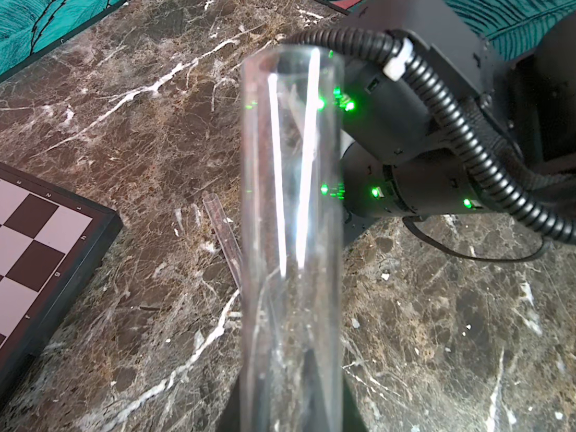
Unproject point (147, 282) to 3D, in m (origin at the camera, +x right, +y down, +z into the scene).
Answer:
(-0.125, 0.053, 0.319)

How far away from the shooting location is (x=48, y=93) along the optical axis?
397 millimetres

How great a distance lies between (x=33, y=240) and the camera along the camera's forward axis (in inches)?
11.61

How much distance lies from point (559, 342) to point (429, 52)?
31.5 cm

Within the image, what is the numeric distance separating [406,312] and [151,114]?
335 millimetres

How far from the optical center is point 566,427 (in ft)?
0.99

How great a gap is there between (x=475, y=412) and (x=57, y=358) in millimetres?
332

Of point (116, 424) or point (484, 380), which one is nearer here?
point (116, 424)

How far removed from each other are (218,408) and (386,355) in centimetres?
14.1

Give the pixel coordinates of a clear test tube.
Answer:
(291, 217)

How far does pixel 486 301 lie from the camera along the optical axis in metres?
0.34

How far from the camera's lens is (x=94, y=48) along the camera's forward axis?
1.424 feet

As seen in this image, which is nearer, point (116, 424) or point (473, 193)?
point (473, 193)

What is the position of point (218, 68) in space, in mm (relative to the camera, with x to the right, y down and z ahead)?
(-91, -183, 441)

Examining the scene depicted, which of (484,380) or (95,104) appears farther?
(95,104)

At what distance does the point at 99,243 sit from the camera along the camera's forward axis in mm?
308

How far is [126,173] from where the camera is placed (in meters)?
0.36

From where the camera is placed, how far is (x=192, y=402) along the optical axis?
0.936 ft
